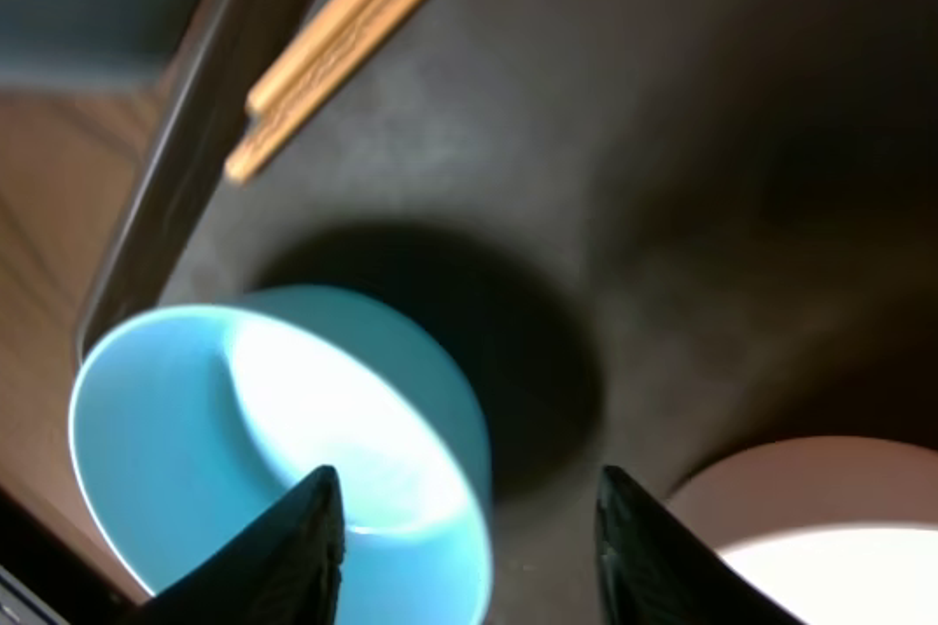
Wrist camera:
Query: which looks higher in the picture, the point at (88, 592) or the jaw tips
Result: The jaw tips.
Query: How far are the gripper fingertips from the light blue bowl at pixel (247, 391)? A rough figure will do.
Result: 0.12 meters.
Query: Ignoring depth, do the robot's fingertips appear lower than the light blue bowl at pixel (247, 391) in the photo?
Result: Yes.
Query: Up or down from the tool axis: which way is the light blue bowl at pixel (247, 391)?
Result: Down.
